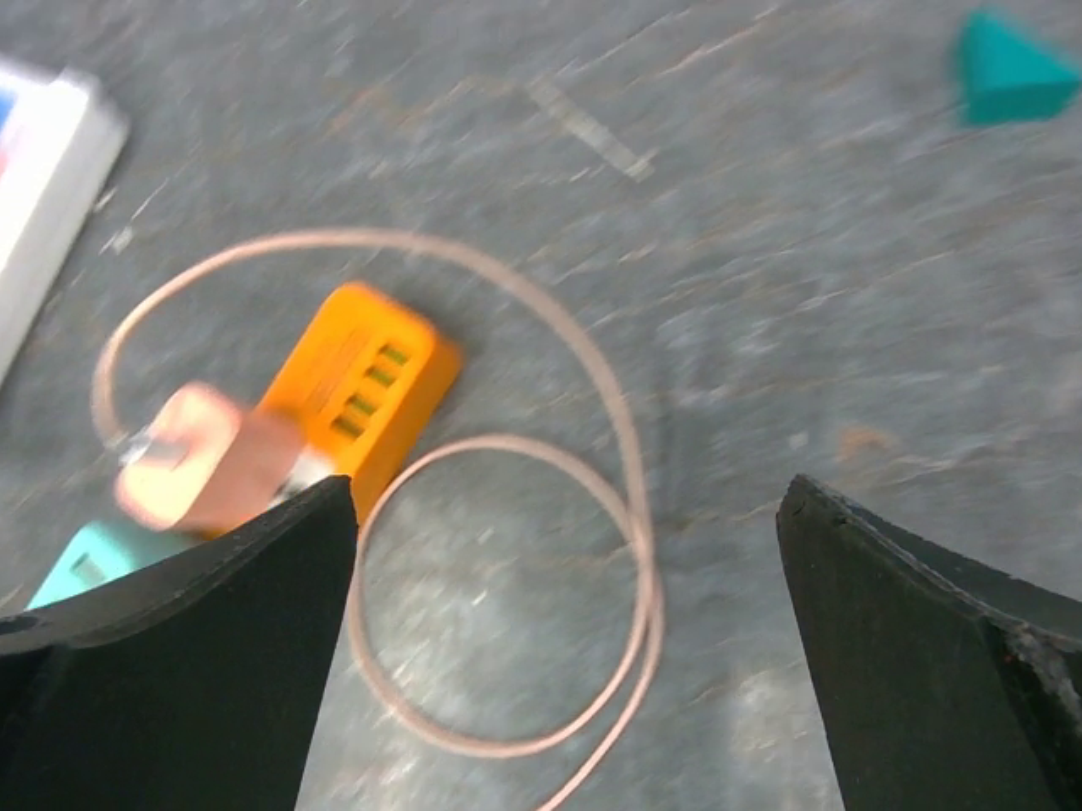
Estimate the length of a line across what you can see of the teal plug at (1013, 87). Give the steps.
Physical span ≈ 4.3 cm
Opposite edges: (957, 51), (1055, 114)
Apparent span = sqrt((1055 - 957)^2 + (114 - 51)^2) = 117 px
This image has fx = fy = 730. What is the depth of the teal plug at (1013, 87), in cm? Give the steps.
Distance = focal length * physical span / apparent span = 730 * 4.3 / 117 = 26.8 cm
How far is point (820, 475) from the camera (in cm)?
26.6
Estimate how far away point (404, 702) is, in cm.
27.4
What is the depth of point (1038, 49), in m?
0.256
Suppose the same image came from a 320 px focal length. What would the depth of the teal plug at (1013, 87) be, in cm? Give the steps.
Distance = focal length * physical span / apparent span = 320 * 4.3 / 117 = 11.8 cm
